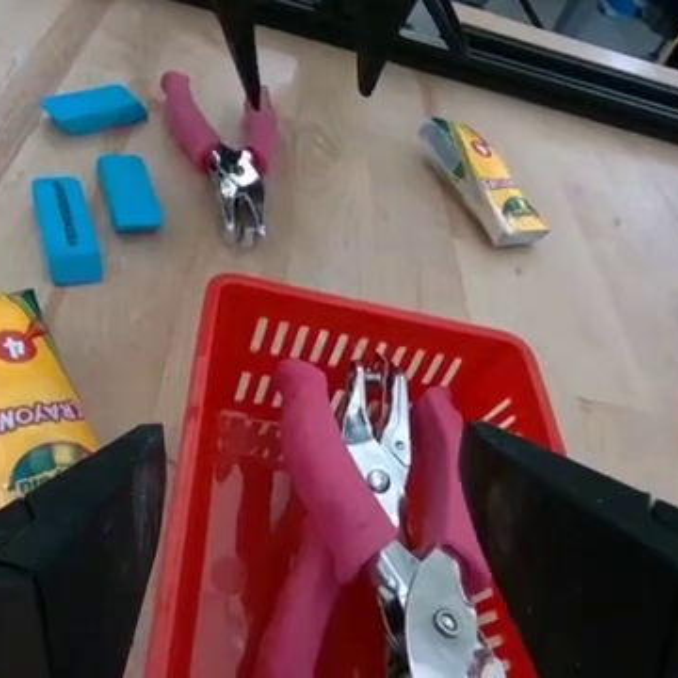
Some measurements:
Q: Should the photographer's focus distance for the yellow packet at 38,439 be set farther or nearer compared with that for the small blue rectangular block at 59,204?
A: nearer
Q: Scanning the image from left to right, would you reach the small blue rectangular block at 59,204 before or after the gripper?
A: before
Q: If a point cloud filter discards everything beyond a cutoff distance, which of the yellow packet at 38,439 or the small blue rectangular block at 59,204 could survive while the other is cut?
A: the yellow packet
